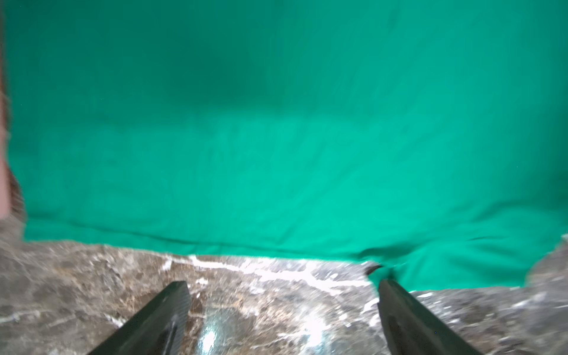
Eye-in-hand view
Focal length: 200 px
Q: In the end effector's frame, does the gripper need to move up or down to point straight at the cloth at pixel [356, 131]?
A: The gripper should go up.
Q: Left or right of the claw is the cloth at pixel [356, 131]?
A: Right, I think.
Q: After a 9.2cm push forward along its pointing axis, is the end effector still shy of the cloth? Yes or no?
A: Yes.
